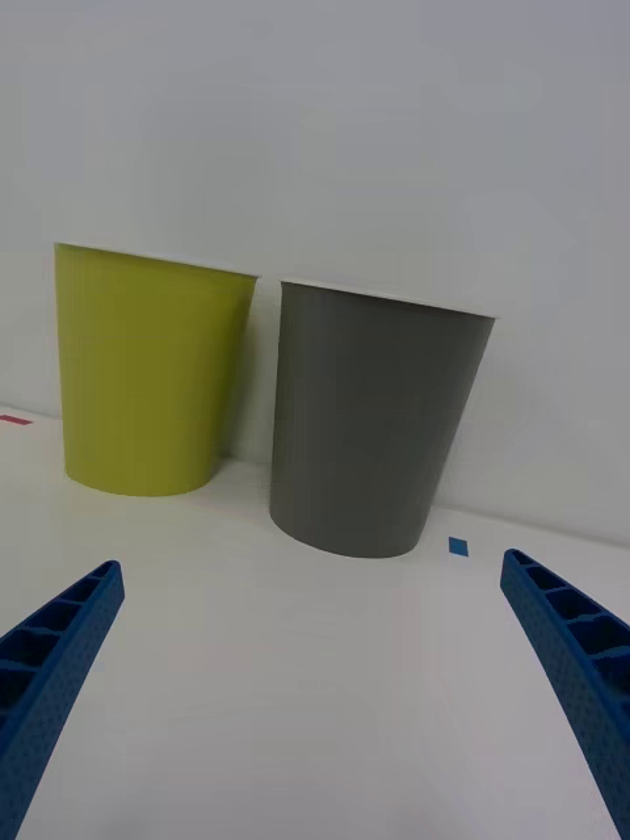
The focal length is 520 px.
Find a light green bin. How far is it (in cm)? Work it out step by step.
Pixel: (147, 374)
Edge pixels: (60, 364), (230, 391)
Size in pixels = sqrt((230 - 60)^2 + (391 - 364)^2) = 172 px
Actual size ≈ 16.4 cm
Distance from the camera = focal length * actual size / size in pixels = 520 * 16.4 / 172 = 49.6 cm
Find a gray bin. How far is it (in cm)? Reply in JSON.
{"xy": [366, 418], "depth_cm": 42.2}
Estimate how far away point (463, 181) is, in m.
0.53
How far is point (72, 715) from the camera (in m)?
0.26
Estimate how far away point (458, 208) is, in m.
0.54
